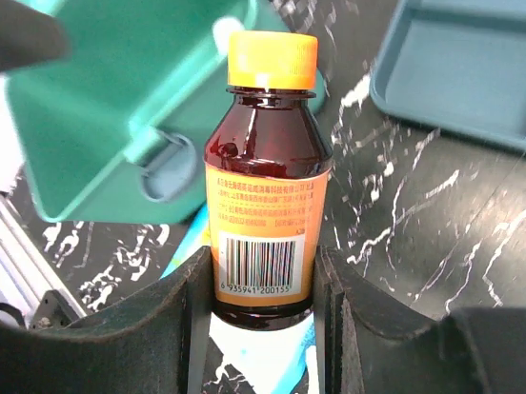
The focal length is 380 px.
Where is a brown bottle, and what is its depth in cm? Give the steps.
Position in the image: (265, 188)
Edge pixels: (268, 32), (268, 329)
Size in the image = 329 - 32 = 297 px
Actual size ≈ 9.7 cm
Depth = focal length × actual size / size in the image = 380 × 9.7 / 297 = 12.4 cm
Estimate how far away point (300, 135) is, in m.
0.12
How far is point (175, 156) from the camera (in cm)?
23.7
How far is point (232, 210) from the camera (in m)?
0.12
